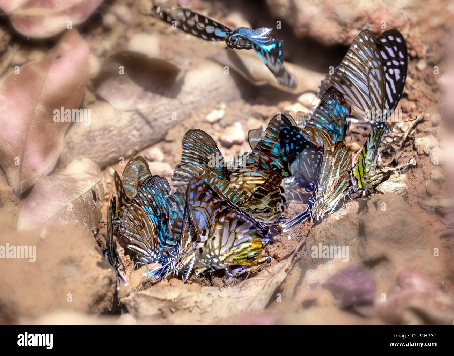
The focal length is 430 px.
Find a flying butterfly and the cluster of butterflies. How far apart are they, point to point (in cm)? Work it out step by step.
Flying butterfly: at (232, 39), depth: about 23.9 cm
Cluster of butterflies: at (260, 174), depth: about 21.0 cm
Difference in the image plane: about 7.7 cm
Depth difference = 23.9 - 21.0 = 2.9 cm
Distance = sqrt(difference in the image plane^2 + depth difference^2) = sqrt(7.7^2 + 2.9^2) = 8.2 cm
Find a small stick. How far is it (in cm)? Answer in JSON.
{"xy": [410, 129], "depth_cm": 22.4}
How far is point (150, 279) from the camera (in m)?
0.176
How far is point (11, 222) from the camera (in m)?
0.183
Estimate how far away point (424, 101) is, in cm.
23.5
